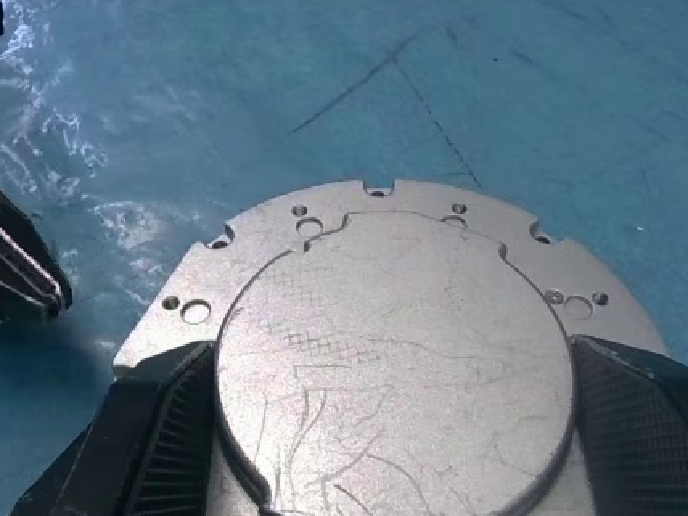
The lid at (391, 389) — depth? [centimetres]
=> 9.3
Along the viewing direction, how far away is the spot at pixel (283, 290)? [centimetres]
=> 10.6
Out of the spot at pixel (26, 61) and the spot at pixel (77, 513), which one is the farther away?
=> spot at pixel (26, 61)
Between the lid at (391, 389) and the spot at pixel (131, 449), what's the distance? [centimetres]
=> 4.0
